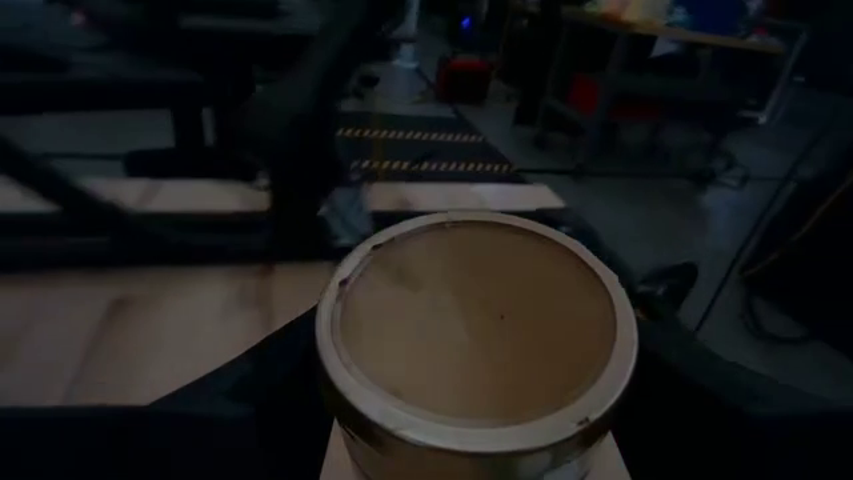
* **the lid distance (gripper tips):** 0.015 m.
